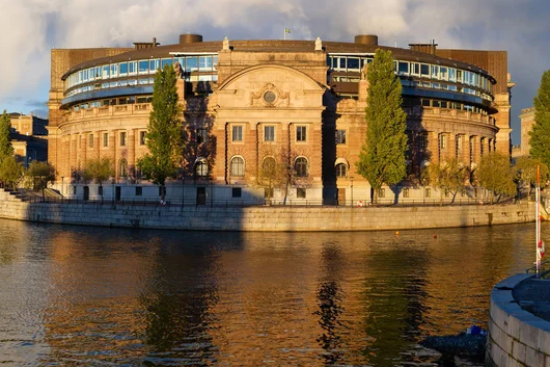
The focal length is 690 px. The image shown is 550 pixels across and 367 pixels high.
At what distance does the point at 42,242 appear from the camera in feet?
218

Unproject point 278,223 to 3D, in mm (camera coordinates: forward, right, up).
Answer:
(75909, 402, -4356)

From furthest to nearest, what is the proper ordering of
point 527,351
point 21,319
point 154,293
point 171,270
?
1. point 171,270
2. point 154,293
3. point 21,319
4. point 527,351

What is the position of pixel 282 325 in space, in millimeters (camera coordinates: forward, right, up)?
(31735, 360, -6566)

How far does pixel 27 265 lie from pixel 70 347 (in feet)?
84.1

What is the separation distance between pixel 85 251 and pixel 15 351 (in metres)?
32.7

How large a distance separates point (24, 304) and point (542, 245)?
26.7 m

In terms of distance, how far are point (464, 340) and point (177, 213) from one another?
178 ft

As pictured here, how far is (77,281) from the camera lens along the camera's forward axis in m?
44.3

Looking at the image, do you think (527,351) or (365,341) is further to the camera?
(365,341)

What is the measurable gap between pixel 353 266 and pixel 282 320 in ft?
59.8

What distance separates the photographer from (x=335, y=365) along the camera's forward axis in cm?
2570

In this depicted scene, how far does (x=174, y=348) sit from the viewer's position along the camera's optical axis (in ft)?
91.4

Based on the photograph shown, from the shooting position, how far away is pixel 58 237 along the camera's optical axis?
7132cm

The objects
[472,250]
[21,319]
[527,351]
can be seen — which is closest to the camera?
[527,351]

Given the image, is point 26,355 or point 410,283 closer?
point 26,355

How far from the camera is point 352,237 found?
70343 millimetres

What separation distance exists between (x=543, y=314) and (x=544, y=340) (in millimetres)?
4693

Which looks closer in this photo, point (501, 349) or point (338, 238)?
point (501, 349)

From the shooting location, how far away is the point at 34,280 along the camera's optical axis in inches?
1775

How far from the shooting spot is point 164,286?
4217cm

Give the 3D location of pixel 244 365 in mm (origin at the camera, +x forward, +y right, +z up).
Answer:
(25791, -1148, -6816)

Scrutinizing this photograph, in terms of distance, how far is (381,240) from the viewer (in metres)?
67.4
